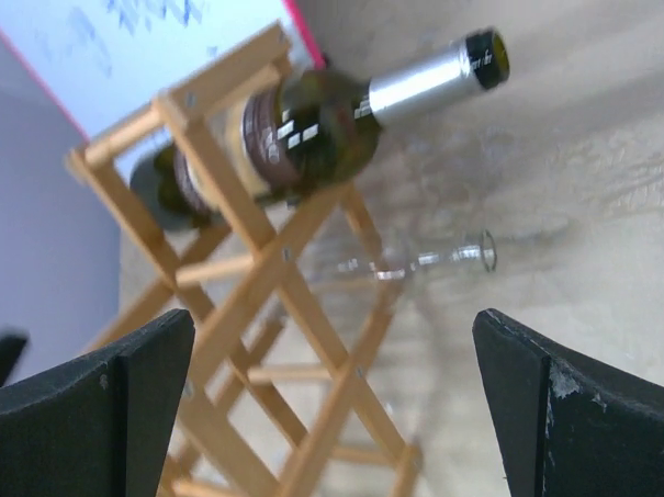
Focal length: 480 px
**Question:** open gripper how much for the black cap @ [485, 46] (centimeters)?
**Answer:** 1.8 cm

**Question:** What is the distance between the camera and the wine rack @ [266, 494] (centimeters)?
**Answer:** 26.5 cm

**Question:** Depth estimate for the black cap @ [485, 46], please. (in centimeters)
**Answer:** 22.3 cm

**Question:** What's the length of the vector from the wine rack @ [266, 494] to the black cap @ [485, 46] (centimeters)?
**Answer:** 25.9 cm

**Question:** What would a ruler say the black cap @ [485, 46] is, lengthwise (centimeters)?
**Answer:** 2.7 cm

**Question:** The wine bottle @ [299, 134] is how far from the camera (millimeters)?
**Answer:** 275 mm

